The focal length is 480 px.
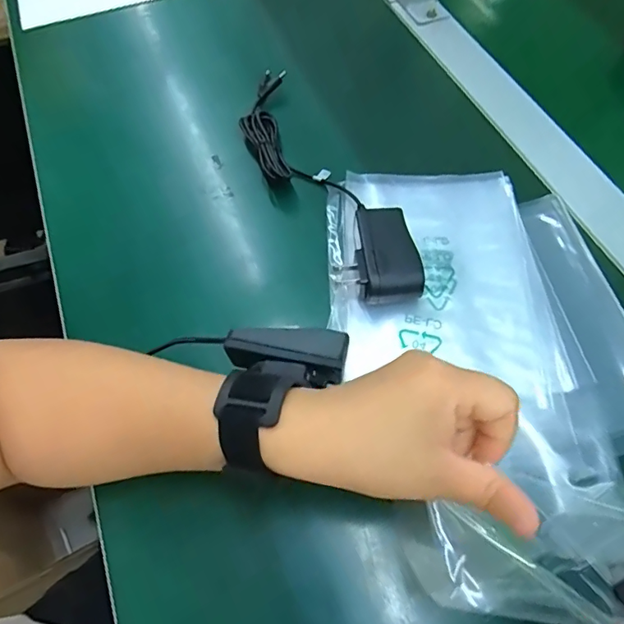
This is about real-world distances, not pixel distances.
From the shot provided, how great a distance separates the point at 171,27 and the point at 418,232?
1.421 feet

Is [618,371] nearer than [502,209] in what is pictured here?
Yes

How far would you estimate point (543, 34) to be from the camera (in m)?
2.074

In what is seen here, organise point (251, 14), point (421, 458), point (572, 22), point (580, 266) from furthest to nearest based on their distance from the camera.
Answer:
point (572, 22)
point (251, 14)
point (580, 266)
point (421, 458)

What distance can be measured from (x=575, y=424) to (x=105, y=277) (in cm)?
75.0

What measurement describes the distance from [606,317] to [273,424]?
0.264m

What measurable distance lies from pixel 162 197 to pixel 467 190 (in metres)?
0.524

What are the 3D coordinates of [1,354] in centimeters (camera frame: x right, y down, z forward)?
(-17.5, 2.4, 27.1)

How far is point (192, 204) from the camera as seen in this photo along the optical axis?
76.5 cm

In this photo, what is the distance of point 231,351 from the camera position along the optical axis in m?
0.278

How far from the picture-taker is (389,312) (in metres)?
0.353

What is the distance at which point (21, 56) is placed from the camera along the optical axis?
557mm

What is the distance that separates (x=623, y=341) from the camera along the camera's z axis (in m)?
0.338

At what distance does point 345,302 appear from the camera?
351mm

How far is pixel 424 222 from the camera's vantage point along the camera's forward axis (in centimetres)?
38.5

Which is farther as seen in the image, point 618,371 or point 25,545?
point 25,545

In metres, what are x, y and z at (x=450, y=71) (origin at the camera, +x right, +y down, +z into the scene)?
(0.161, -0.280, 0.560)

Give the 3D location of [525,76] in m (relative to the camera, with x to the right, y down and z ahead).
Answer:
(0.967, -1.067, 2.181)

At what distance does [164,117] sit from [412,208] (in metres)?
0.451

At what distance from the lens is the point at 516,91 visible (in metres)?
0.583

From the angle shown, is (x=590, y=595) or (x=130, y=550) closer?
(x=590, y=595)

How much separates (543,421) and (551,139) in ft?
1.478

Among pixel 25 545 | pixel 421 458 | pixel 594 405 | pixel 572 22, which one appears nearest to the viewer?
pixel 421 458
